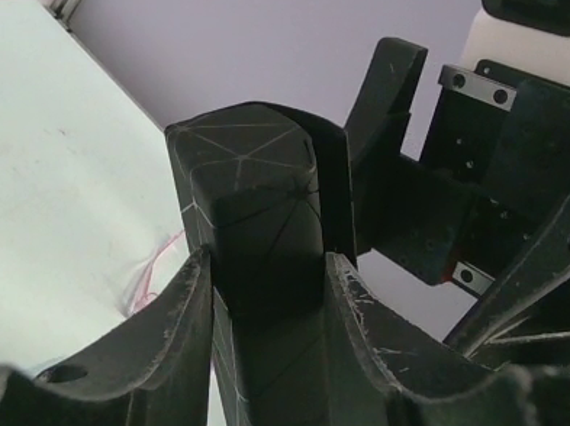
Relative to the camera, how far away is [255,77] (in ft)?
2.825

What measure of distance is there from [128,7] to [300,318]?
853mm

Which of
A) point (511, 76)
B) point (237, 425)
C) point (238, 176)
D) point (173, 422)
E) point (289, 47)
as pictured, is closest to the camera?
point (173, 422)

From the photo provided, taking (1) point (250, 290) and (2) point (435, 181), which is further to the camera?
(2) point (435, 181)

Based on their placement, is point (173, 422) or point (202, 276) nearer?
point (173, 422)

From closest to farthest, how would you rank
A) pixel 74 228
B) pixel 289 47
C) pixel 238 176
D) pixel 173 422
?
pixel 173 422, pixel 238 176, pixel 74 228, pixel 289 47

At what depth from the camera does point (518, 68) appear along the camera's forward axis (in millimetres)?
230

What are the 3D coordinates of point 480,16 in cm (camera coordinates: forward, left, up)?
(23.6, -8.3, 8.3)

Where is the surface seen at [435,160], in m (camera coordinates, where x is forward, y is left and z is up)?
(0.262, -0.070, 0.025)

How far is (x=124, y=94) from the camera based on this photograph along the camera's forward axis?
85.7 centimetres

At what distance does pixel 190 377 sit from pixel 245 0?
818 mm

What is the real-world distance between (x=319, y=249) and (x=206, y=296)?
47 millimetres

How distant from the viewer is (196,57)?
2.884 ft

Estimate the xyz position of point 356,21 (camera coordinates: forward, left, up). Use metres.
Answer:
(0.788, -0.100, 0.272)

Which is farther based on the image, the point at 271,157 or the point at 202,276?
the point at 271,157

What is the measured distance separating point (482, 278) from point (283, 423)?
0.122 meters

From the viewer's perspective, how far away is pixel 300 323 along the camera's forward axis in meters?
0.156

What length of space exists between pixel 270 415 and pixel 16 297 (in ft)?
1.432

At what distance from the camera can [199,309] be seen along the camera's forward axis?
10.2 cm

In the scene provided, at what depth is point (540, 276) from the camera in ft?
0.612

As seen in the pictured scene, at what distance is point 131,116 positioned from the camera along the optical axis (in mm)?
833

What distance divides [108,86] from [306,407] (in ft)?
2.505

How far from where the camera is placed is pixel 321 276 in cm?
15.1
